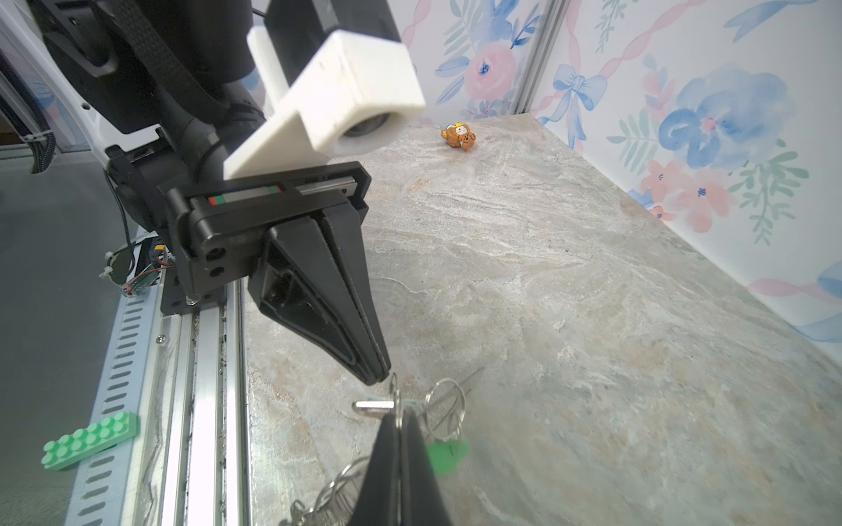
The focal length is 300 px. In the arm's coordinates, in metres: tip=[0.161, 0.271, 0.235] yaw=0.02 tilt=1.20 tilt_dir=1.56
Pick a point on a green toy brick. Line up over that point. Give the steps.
Green toy brick: pixel (92, 439)
Spot straight below the gripper: (380, 508)
Offset right in the image: about -0.257 m
Offset up in the image: about 0.038 m
Image right, in the arm's axes = (cos(yaw), sin(yaw)) = (cos(0.02), sin(0.02)) = (1.000, 0.020)
Image up, in the arm's axes = (-sin(yaw), cos(yaw)) = (-0.020, 1.000)
Move = offset right * image right + offset up * image up = -0.257 * (1.000, 0.020) + 0.038 * (-0.020, 1.000) = (-0.258, 0.033) m
New position = tip + move = (0.161, 0.271) + (-0.258, 0.033) = (-0.097, 0.304) m
Distance to move = sqrt((-0.258)^2 + 0.033^2) = 0.260 m
Lined up to begin with (within 0.02 m)? 0.260 >= 0.02, so no
